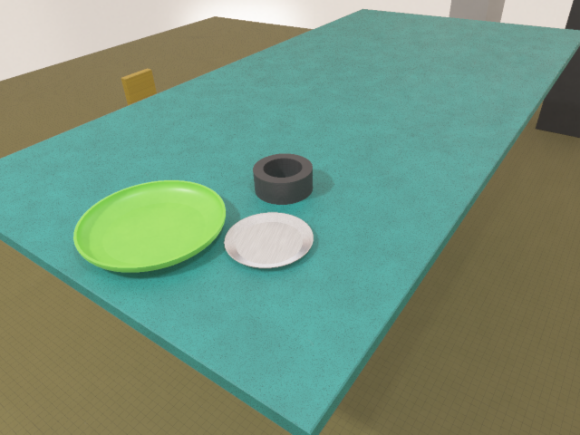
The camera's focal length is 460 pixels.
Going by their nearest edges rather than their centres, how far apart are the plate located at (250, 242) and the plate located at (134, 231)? 1.2cm
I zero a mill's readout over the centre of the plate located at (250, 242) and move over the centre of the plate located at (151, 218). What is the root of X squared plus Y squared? 20.9cm
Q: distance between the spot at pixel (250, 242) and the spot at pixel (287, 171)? 21.9cm
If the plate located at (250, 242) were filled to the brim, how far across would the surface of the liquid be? 14.7cm
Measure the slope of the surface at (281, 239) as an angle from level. 0 deg
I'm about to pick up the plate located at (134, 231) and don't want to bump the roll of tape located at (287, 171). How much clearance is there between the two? 7.6cm
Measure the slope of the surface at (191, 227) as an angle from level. 0 deg
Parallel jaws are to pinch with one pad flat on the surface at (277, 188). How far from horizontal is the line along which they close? 0 deg
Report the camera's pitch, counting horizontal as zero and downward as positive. 36 deg
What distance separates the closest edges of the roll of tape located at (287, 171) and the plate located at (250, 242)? 4.1cm
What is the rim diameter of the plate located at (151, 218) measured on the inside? 24.7cm
